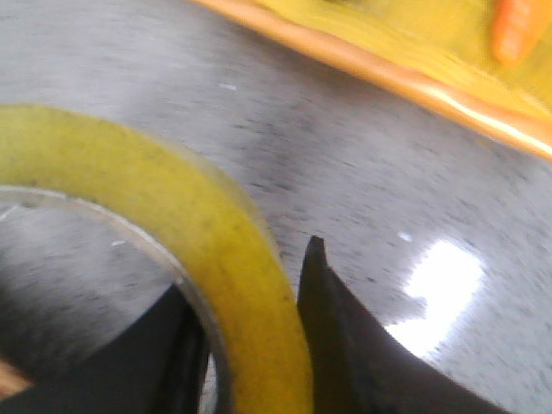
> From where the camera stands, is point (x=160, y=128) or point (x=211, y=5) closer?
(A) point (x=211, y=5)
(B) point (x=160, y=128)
(A)
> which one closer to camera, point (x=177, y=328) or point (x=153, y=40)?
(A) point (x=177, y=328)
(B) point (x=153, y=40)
(A)
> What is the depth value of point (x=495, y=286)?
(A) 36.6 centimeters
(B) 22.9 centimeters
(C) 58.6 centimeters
(B)
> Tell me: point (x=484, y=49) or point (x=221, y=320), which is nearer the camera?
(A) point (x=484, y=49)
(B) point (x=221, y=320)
(B)
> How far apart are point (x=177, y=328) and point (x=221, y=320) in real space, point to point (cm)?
0.8 centimeters.
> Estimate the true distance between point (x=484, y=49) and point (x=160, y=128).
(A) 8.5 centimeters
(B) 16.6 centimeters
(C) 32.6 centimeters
(B)
